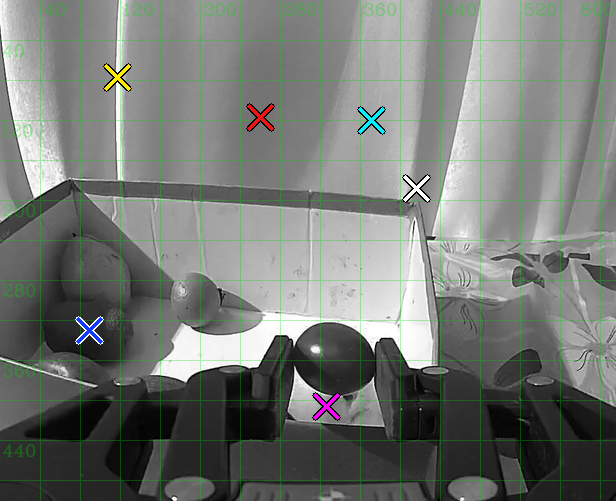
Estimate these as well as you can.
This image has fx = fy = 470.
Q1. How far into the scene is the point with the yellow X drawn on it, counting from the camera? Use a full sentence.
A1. Looking through the camera, the point with the yellow X drawn on it is about 41.5cm away.

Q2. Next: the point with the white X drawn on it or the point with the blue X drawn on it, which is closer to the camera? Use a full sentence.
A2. Looking at the point with the white X drawn on it and the point with the blue X drawn on it, the camera sits closer to the point with the blue X drawn on it.

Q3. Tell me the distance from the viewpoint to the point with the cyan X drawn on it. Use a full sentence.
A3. The scene depth at the point with the cyan X drawn on it is 46.1cm.

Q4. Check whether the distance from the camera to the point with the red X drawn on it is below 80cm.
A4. yep

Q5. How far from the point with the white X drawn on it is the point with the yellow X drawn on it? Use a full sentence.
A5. Straight-line distance, the point with the yellow X drawn on it to the point with the white X drawn on it: 32.5cm.

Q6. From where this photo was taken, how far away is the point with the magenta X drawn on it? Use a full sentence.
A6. The distance between the lens and the point with the magenta X drawn on it is 24.6cm.

